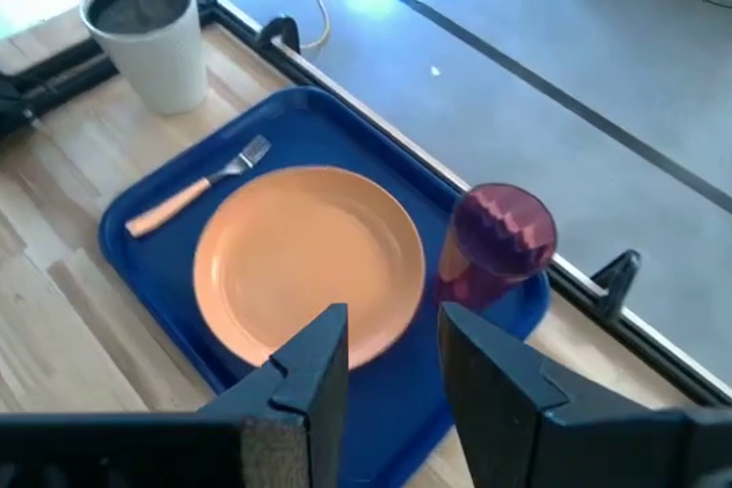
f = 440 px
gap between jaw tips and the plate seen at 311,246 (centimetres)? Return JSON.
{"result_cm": 41.7}
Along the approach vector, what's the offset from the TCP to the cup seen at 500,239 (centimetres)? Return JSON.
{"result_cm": 24.8}
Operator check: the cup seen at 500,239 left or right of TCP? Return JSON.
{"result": "right"}
